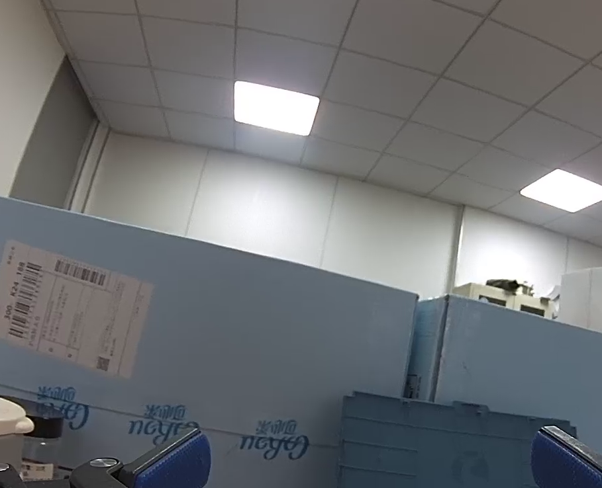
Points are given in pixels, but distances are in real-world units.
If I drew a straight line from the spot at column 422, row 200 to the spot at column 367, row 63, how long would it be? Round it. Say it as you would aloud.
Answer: One hundred ninety-five centimetres
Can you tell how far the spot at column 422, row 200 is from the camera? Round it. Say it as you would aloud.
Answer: Four hundred thirty-nine centimetres
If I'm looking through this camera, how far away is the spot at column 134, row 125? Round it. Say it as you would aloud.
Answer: Four hundred eleven centimetres
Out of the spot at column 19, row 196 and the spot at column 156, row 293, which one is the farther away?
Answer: The spot at column 19, row 196
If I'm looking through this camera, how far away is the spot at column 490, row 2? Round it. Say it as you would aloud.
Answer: One hundred ninety-seven centimetres
